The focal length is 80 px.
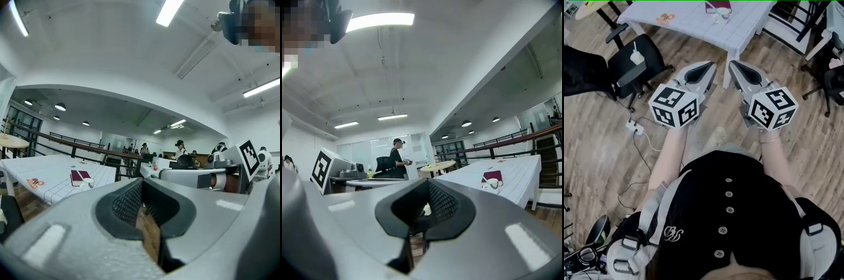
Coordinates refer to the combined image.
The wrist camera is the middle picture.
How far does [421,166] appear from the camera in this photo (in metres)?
4.701

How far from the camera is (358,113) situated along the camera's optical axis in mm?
3490

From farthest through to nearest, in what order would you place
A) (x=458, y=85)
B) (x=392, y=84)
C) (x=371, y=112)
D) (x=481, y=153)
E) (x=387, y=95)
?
(x=481, y=153) > (x=371, y=112) > (x=387, y=95) > (x=392, y=84) > (x=458, y=85)

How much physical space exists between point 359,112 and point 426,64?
142.38 inches

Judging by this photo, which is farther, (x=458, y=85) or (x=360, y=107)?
(x=360, y=107)

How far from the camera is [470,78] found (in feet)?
4.273

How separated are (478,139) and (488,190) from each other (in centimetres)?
781.6

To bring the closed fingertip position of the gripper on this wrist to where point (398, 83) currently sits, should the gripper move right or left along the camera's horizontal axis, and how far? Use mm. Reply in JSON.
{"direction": "left", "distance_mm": 895}

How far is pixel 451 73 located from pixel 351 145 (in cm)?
555.8

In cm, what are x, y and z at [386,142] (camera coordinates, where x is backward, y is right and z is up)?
(-415.3, -186.5, -13.1)

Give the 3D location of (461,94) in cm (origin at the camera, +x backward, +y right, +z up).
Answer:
(-170.0, 92.4, 108.5)

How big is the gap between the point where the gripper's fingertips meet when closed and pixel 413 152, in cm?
423.2

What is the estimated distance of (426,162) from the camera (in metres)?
4.773

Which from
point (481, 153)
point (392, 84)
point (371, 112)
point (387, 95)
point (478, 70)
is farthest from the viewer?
point (481, 153)

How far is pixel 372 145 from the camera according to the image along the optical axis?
158.34 inches

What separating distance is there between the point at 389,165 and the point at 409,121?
3692 millimetres

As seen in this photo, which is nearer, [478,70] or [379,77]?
[478,70]

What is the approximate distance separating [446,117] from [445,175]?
6.625 feet

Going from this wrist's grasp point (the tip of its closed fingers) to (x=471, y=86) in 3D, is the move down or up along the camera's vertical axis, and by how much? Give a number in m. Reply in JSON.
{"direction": "up", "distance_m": 1.145}

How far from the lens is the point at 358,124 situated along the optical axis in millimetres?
4037

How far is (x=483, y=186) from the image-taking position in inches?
19.09

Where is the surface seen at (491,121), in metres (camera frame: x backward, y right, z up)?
(-4.880, 5.108, 1.356)

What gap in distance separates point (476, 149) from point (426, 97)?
10.657 feet

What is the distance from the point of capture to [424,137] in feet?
15.671

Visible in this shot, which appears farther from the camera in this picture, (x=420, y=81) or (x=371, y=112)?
(x=371, y=112)

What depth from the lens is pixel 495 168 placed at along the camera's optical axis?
709 mm

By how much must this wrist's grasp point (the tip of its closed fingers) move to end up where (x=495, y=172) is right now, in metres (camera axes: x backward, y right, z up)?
(-0.434, 0.638, -0.246)
